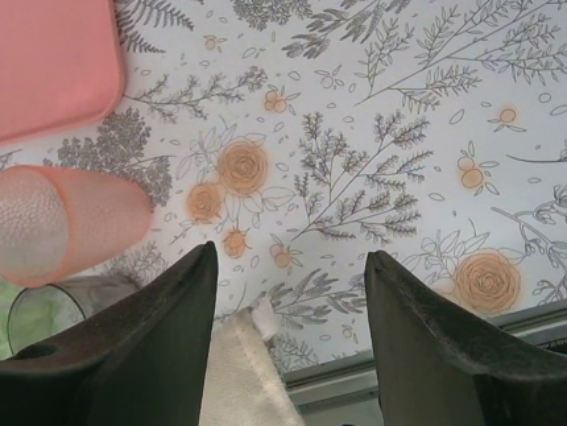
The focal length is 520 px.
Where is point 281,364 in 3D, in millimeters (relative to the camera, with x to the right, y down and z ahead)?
(-1, 109, 377)

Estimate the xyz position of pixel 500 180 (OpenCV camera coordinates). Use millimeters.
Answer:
(132, -20, 311)

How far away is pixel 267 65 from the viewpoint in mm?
359

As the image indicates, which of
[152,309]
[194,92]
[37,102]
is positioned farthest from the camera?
[37,102]

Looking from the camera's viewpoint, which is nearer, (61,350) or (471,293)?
(61,350)

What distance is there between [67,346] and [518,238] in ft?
0.95

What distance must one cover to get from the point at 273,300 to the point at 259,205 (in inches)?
2.71

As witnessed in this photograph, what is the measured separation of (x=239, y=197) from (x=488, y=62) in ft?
0.62

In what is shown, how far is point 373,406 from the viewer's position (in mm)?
356

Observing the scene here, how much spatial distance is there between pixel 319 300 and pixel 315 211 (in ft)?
0.20

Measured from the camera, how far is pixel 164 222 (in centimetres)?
40.2

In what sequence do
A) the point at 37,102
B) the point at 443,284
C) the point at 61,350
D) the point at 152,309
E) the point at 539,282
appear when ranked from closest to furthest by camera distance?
the point at 61,350
the point at 152,309
the point at 539,282
the point at 443,284
the point at 37,102

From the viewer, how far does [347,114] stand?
34.2 cm

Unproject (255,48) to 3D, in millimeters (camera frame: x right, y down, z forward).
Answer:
(-20, -116, 361)

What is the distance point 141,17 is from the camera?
0.39 meters

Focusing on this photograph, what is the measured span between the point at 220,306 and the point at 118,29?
22.8cm

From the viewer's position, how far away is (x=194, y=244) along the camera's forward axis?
15.51 inches

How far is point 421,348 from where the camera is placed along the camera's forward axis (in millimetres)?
84

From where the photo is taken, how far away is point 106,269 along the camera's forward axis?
1.397 ft

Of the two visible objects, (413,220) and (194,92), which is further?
(194,92)

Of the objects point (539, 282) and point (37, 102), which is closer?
point (539, 282)

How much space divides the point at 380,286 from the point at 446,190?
0.22 metres

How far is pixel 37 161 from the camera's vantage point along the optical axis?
1.457 feet
